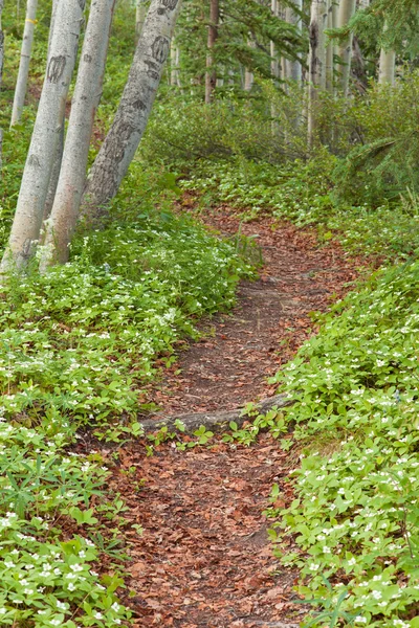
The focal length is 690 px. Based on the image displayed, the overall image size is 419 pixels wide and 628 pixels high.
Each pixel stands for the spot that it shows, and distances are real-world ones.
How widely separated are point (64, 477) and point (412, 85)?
9.10m

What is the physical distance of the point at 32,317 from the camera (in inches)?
254

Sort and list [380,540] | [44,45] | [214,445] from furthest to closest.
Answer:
[44,45] → [214,445] → [380,540]

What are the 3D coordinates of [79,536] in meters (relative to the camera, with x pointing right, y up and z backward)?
(-0.68, -1.16, -3.61)

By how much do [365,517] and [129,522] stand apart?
147 cm

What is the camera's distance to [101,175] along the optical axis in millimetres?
8312

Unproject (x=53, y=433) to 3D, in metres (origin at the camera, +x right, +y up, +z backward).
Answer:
(-1.05, -0.81, -4.68)

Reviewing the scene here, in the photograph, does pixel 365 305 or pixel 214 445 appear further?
pixel 365 305

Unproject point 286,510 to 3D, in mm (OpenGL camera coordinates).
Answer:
(475, -1211, -4273)

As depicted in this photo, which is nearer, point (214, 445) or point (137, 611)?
point (137, 611)

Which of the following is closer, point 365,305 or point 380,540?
point 380,540

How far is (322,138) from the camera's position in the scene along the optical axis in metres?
13.0

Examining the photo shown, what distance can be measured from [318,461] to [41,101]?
4.57m

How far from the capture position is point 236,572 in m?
3.96

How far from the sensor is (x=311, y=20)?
503 inches

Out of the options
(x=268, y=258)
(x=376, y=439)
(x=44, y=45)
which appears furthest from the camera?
(x=44, y=45)

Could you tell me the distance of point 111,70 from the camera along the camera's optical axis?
2472cm

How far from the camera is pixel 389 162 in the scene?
26.7ft

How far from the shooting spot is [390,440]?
169 inches

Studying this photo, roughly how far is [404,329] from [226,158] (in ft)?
31.9

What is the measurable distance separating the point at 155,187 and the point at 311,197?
3.16m

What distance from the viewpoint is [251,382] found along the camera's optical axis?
6.18 metres

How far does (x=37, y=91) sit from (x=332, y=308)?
18075mm
